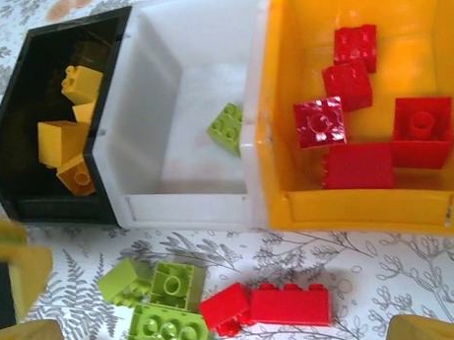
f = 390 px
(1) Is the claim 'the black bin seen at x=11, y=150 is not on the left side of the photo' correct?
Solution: no
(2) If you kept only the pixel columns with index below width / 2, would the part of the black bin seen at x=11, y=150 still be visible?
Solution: yes
